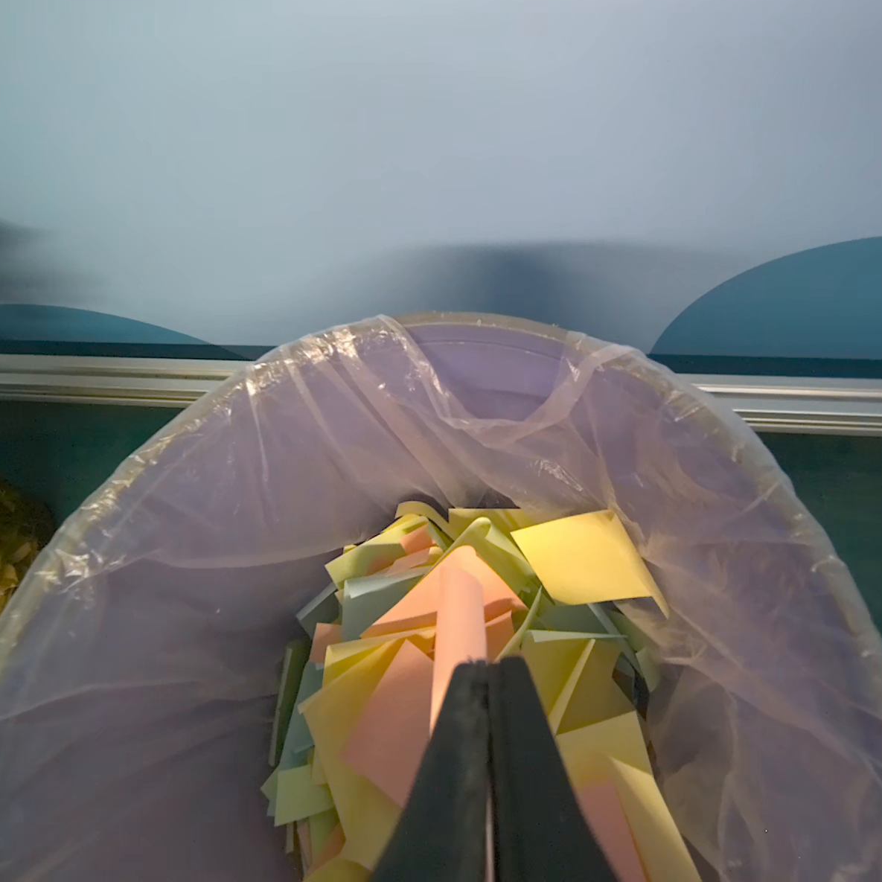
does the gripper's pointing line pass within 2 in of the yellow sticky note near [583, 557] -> No
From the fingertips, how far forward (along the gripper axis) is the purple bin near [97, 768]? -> Roughly 3.2 cm
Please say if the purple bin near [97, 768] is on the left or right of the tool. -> Left
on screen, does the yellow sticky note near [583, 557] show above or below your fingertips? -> Above
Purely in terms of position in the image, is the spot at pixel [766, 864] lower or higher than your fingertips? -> Lower
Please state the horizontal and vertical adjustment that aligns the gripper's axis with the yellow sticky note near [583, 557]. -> 5.2 cm right, then 8.2 cm down
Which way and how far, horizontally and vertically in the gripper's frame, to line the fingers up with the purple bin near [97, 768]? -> 12.1 cm left, then 7.6 cm down
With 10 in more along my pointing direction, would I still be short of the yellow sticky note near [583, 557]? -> No
